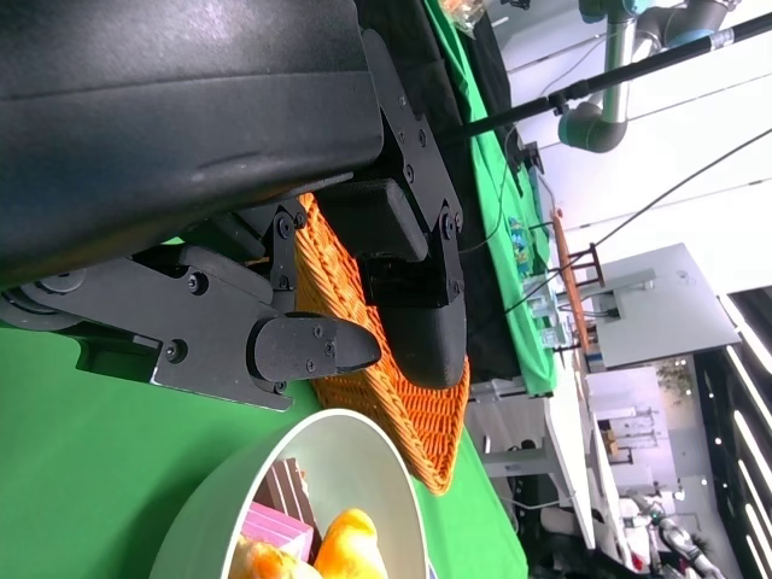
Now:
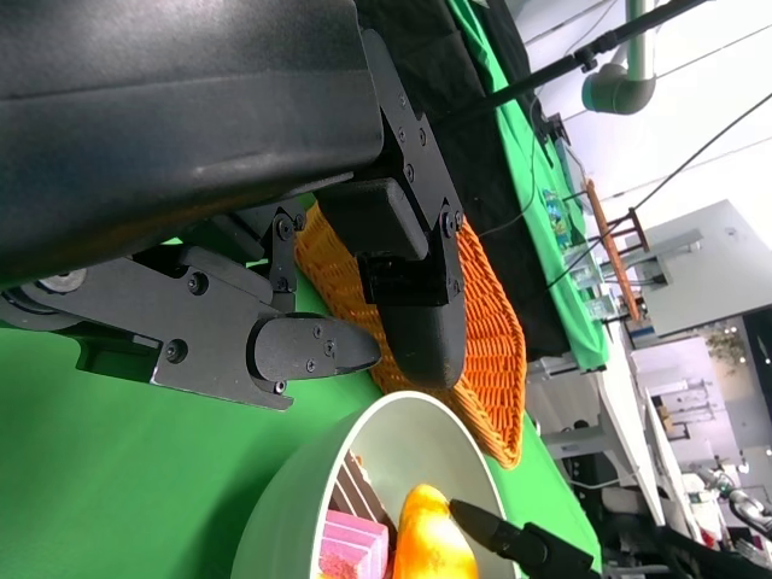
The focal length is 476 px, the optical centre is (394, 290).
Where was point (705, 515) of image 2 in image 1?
[636, 539]
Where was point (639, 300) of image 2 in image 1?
[592, 330]
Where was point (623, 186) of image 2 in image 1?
[590, 218]
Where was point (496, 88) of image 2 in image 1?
[473, 118]
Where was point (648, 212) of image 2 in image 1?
[609, 248]
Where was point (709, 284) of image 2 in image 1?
[658, 322]
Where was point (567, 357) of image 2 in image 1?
[517, 381]
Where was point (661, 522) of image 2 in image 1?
[592, 546]
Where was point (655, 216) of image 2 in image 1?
[617, 251]
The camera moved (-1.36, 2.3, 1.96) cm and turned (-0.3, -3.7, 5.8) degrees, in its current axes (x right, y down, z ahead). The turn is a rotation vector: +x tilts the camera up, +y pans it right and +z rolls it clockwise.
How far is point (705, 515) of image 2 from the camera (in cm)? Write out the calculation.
Match in image 1: (636, 539)
Lens distortion: small
With the camera's turn undone = (636, 539) rotated by (0.3, 3.7, -5.8) degrees = (700, 517)
Parallax in x = 700 - 705 = -5 px, too small to triangulate
Depth by eye ≈ 249.7 cm
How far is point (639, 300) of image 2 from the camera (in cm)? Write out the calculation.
Match in image 1: (592, 330)
Lens distortion: small
With the camera's turn undone = (592, 330) rotated by (0.3, 3.7, -5.8) degrees = (632, 306)
Parallax in x = 632 - 639 = -7 px, too small to triangulate
Depth by eye ≈ 139.4 cm
